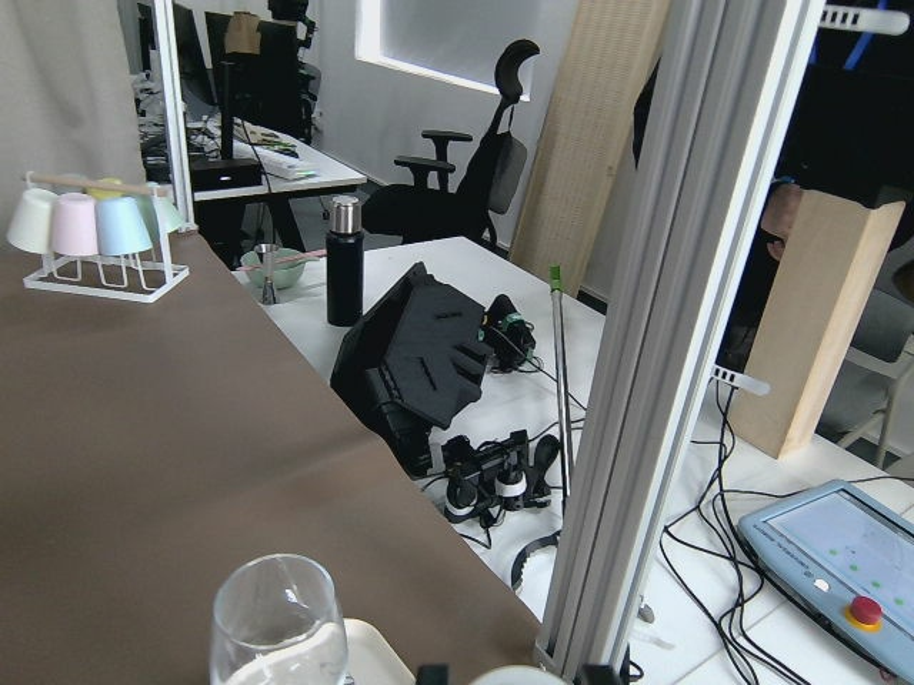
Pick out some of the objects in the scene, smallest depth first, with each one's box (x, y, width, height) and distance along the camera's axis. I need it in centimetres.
aluminum profile post: [534, 0, 290, 681], 32.5 cm
clear glass cup: [210, 554, 138, 131], 40.3 cm
wooden block: [730, 191, 174, 267], 90.3 cm
pastel cup: [51, 193, 48, 64], 105.0 cm
pastel cup: [7, 188, 52, 66], 105.6 cm
pastel cup: [96, 196, 57, 59], 106.0 cm
pastel cup: [136, 183, 50, 60], 108.0 cm
white cup rack: [23, 173, 167, 131], 122.0 cm
black thermos bottle: [326, 196, 38, 131], 122.2 cm
green bowl: [240, 247, 70, 43], 135.5 cm

